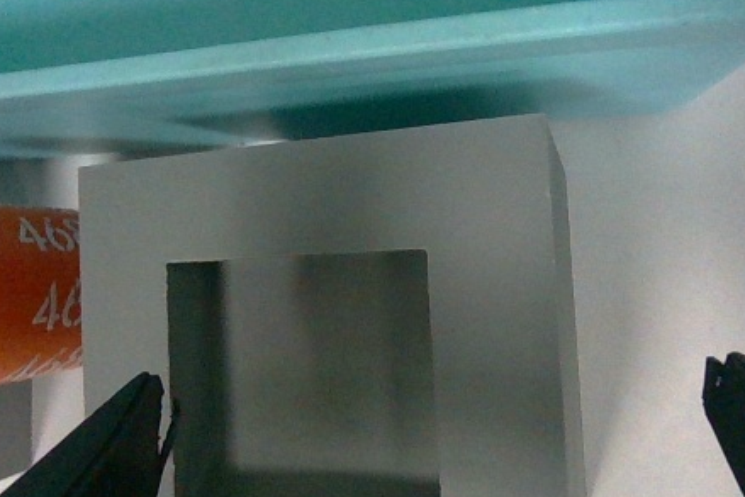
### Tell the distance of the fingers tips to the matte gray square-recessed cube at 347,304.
I'd put it at 3.5 centimeters.

